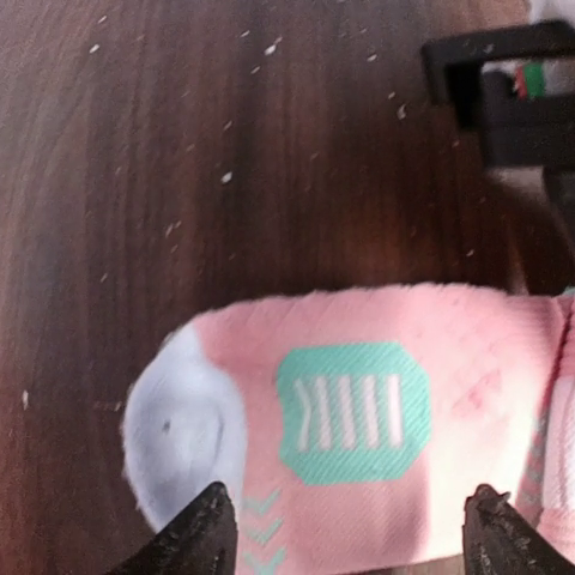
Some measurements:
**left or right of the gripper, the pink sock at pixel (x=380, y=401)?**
right

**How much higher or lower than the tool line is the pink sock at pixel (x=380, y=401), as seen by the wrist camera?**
up 1.2 centimetres

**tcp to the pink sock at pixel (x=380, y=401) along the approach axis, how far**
approx. 2.9 centimetres

